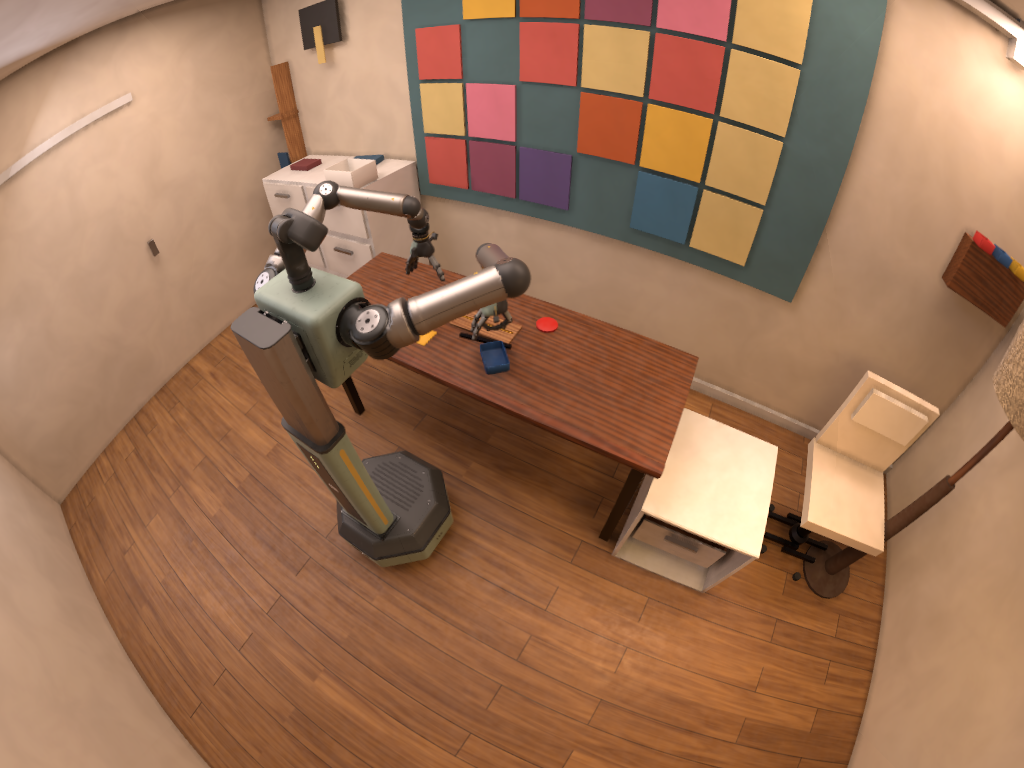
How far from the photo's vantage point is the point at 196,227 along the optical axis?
7.741 ft

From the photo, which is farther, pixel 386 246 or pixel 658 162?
pixel 386 246

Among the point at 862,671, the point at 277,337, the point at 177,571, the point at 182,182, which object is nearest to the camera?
the point at 277,337

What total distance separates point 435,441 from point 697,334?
1.62m

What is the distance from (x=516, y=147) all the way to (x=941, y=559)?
3.10 m

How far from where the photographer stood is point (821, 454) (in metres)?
1.53

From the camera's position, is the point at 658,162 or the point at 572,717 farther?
the point at 658,162

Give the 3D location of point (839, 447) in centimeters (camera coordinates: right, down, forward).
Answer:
(152.2, 29.5, 150.4)

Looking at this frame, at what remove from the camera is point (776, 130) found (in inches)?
49.50

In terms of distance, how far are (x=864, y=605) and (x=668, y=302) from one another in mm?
2106

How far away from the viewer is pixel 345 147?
253.4 cm

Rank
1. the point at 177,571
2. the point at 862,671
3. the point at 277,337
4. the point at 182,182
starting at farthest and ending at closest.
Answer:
the point at 182,182 → the point at 177,571 → the point at 862,671 → the point at 277,337

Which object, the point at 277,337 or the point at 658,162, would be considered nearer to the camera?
the point at 277,337

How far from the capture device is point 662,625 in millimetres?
1579

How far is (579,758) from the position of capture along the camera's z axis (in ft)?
3.93

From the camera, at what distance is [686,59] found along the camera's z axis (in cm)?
124.6

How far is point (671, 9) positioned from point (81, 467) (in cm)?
456.8

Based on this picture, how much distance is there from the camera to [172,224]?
216.1 centimetres

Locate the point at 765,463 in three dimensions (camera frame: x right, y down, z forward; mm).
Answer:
(1064, 334, 1506)

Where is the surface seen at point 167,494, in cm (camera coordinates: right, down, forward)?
(-218.0, 69.9, 193.9)

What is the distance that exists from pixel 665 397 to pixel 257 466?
7.272 feet

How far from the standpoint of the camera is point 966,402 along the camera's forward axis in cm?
130.5

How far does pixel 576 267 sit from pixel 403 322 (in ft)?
5.51
